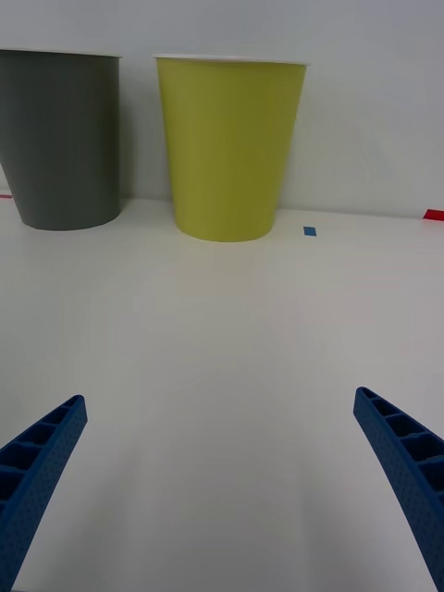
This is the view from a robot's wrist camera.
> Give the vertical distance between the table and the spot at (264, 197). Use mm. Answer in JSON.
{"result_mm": 66}
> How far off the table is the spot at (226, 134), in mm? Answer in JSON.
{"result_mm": 151}
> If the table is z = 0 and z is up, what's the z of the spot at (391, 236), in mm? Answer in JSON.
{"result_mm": 0}
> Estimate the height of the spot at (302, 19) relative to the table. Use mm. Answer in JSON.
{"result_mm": 289}
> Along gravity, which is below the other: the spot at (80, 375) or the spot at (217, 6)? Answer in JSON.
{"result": "spot at (80, 375)"}
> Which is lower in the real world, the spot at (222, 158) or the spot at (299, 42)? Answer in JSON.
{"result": "spot at (222, 158)"}
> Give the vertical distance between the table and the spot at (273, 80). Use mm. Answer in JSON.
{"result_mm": 212}
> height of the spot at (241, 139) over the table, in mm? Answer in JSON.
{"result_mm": 145}
